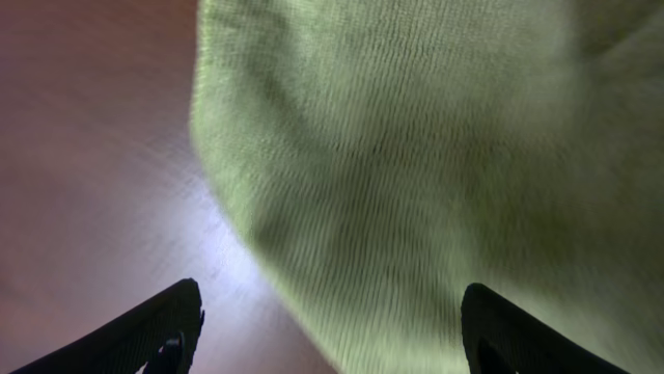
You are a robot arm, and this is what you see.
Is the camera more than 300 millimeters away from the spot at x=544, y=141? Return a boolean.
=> false
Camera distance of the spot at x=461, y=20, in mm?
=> approximately 108 millimeters
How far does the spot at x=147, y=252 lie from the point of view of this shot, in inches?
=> approximately 5.6 inches
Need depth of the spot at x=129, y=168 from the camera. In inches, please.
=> approximately 5.3 inches
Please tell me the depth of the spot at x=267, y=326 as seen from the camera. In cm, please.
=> approximately 14.3 centimeters
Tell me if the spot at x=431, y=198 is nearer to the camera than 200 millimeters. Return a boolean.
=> true
